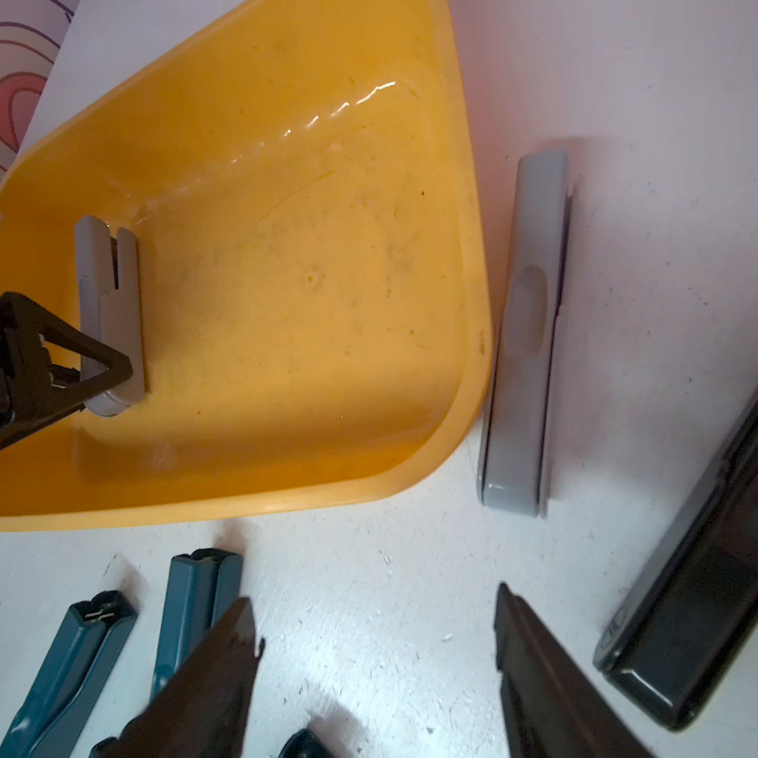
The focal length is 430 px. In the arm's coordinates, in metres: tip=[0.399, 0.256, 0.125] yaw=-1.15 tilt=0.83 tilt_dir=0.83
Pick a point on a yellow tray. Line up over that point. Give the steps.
Yellow tray: pixel (276, 156)
Spot straight below the gripper: (485, 565)
Error right in the image ≈ -0.130 m
Error up in the image ≈ 0.246 m
Image right, in the arm's axes = (cos(yaw), sin(yaw)) = (cos(-1.15), sin(-1.15)) = (0.408, -0.913)
Image up, in the arm's axes = (-sin(yaw), cos(yaw)) = (0.913, 0.408)
Move = error right * image right + error up * image up = -0.130 * (0.408, -0.913) + 0.246 * (0.913, 0.408) = (0.172, 0.219) m
New position = tip + move = (0.399, 0.256) + (0.172, 0.219) = (0.571, 0.475) m
Length of the move = sqrt(0.172^2 + 0.219^2) = 0.278 m
Lined up before the move (within 0.02 m)? 0.278 >= 0.02, so no
